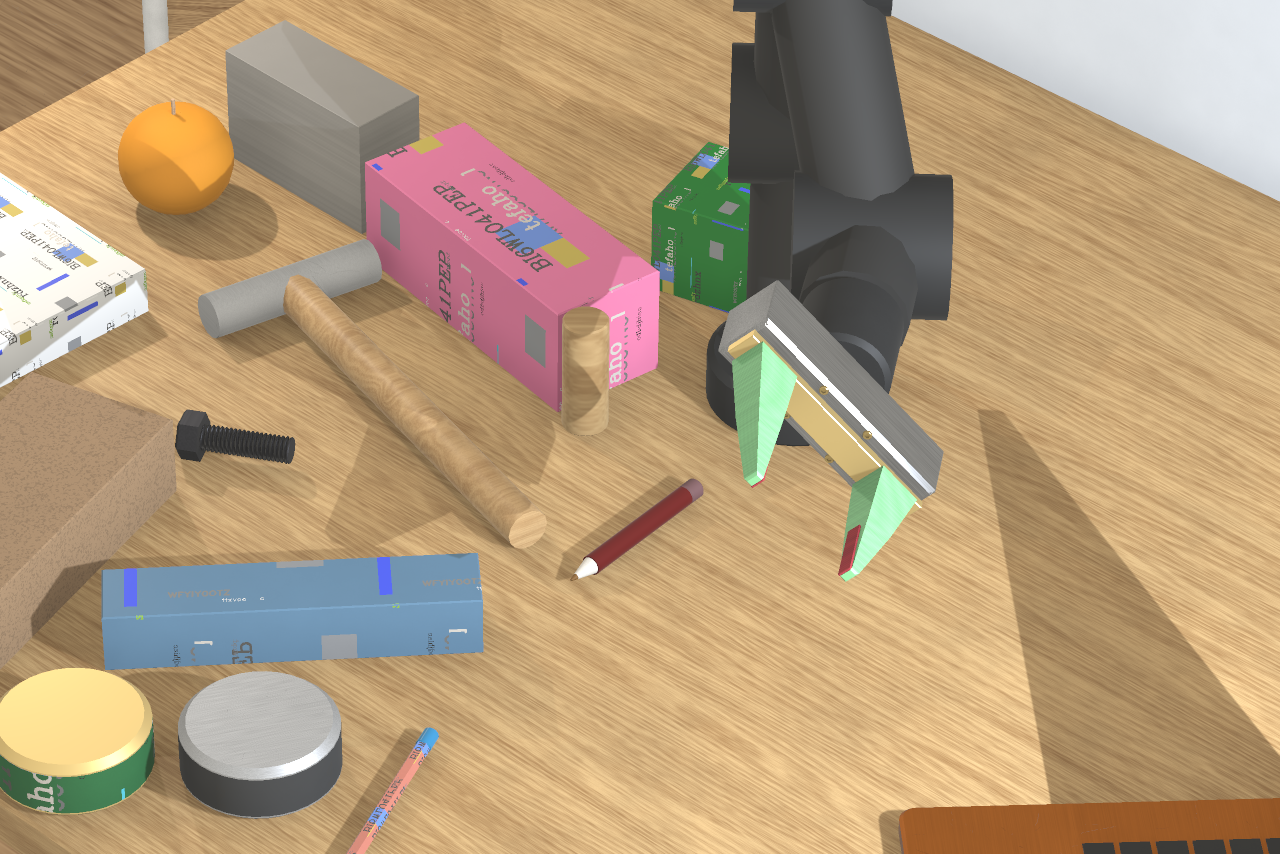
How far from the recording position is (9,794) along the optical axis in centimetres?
244.8

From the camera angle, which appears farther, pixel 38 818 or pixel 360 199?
pixel 360 199

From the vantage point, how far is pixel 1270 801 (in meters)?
2.45

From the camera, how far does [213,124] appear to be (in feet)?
9.37

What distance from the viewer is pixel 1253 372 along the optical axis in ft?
9.08

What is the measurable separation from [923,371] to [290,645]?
0.45 m

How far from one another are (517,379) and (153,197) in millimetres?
268

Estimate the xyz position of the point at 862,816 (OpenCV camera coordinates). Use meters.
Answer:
(0.116, 0.203, 2.453)

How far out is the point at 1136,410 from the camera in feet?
8.98

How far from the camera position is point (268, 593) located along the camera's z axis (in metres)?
2.53

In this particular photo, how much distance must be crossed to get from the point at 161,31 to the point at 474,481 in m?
1.42

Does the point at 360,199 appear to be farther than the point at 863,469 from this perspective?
Yes

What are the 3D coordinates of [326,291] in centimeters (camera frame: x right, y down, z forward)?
(-18.6, -8.0, 279.6)

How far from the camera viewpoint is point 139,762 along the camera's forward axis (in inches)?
96.32

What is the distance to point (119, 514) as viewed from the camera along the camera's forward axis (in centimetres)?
260.7

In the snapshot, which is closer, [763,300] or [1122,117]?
[763,300]

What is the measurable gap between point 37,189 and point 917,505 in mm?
732
